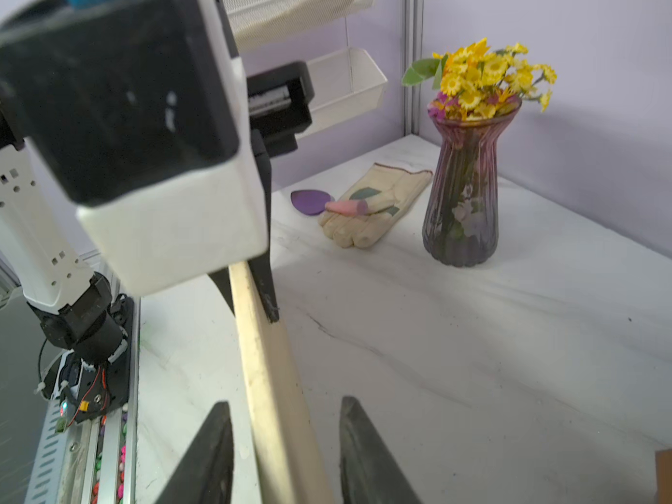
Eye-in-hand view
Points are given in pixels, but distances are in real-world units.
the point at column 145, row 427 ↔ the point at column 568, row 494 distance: 44 centimetres
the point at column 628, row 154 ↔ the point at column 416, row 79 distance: 32 centimetres
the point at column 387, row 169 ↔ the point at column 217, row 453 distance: 71 centimetres
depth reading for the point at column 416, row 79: 44 centimetres
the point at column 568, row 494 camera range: 33 centimetres
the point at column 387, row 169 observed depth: 73 centimetres
